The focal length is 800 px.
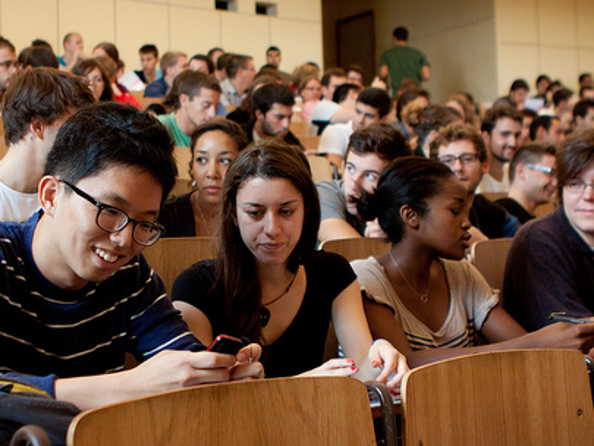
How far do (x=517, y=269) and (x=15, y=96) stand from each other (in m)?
1.56

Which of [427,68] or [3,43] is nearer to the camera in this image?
[3,43]

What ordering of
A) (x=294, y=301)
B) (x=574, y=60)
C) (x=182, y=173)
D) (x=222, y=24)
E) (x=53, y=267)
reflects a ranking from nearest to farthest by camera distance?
(x=53, y=267)
(x=294, y=301)
(x=182, y=173)
(x=222, y=24)
(x=574, y=60)

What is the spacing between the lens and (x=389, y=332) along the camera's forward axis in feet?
6.67

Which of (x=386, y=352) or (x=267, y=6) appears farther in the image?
(x=267, y=6)

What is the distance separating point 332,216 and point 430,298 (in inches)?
38.5

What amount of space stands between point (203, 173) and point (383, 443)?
1675 mm

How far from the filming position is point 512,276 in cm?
246

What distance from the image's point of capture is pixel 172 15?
9204mm

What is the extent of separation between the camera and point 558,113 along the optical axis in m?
8.71

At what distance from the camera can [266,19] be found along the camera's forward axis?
9.83 m

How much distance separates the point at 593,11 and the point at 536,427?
446 inches

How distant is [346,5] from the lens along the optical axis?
42.4 feet

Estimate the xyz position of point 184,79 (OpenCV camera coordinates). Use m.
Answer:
(-0.60, -0.75, 4.22)

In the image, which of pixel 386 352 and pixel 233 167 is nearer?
pixel 386 352

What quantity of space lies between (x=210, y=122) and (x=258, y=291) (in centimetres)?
120

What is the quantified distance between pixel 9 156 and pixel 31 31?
6603 mm

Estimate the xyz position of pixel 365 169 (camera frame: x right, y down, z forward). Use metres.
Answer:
(0.26, -0.21, 3.08)

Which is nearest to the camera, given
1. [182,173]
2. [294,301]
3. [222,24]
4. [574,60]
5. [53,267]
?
[53,267]

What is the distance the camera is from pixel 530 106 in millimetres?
9294

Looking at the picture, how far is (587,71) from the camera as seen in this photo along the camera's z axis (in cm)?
1142

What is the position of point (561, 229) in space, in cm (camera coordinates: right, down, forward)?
(80, 2, 243)

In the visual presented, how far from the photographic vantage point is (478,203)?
11.6ft
